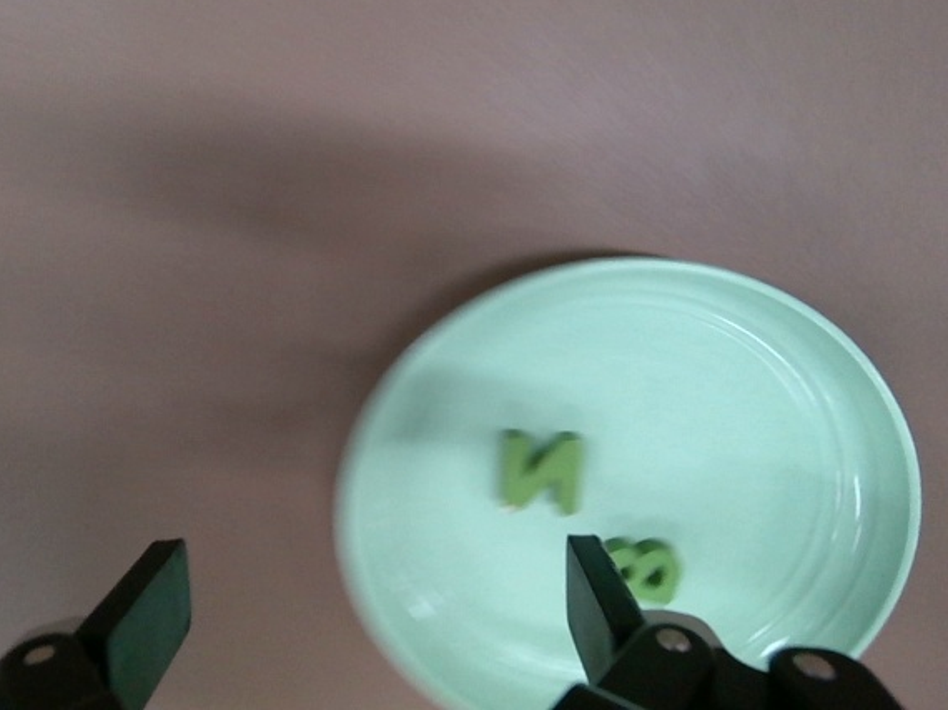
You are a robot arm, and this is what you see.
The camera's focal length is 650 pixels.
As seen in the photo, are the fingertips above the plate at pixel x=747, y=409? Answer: No.
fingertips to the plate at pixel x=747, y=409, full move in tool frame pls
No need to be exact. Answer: It needs 131 mm right, 16 mm up and 71 mm forward.
